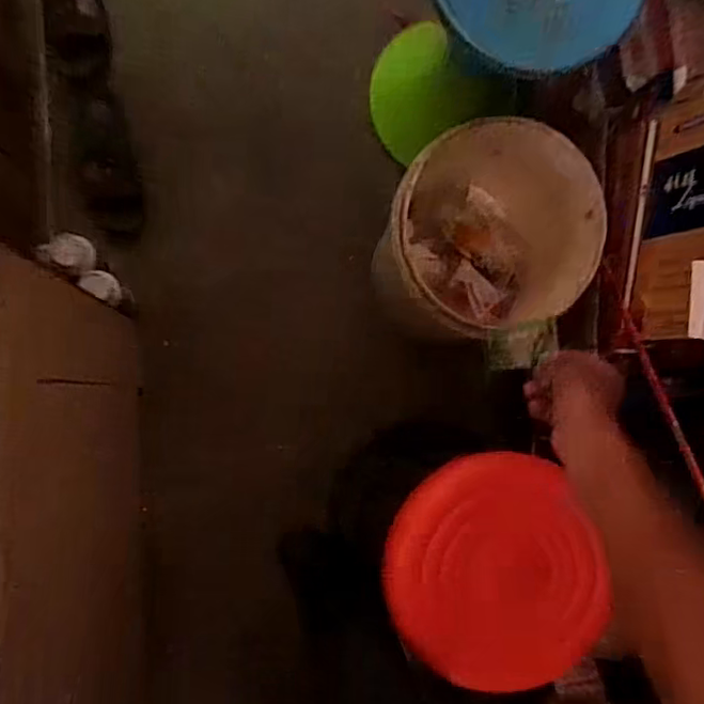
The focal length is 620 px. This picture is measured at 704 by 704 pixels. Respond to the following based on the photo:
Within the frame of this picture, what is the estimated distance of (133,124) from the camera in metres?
1.211

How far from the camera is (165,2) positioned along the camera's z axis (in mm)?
1204

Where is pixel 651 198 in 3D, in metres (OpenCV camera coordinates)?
(0.390, -0.192, 0.880)

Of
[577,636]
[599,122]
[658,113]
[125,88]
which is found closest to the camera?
[577,636]

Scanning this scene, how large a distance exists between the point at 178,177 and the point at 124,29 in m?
0.261

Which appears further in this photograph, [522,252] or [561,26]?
[522,252]

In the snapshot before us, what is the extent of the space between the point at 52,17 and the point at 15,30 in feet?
0.251

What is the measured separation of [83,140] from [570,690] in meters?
1.314

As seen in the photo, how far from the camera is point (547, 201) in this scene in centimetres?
101.5

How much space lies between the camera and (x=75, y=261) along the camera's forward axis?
101.5 centimetres

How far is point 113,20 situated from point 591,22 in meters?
0.815

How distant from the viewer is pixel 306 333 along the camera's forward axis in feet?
4.296

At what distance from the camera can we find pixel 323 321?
1304mm

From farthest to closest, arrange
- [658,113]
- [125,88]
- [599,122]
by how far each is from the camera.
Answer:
[125,88], [599,122], [658,113]

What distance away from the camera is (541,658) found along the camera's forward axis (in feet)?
2.559

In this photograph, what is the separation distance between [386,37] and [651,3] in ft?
1.534

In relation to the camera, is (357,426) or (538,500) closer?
(538,500)

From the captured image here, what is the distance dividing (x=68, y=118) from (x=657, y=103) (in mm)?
969

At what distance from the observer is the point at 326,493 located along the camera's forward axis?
1252 mm

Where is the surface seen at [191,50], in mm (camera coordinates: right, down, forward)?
(-306, -548, 1232)

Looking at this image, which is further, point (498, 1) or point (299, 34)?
point (299, 34)

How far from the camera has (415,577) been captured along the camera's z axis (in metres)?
0.764

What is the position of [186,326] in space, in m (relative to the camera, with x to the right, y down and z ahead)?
(-0.356, -0.044, 1.314)
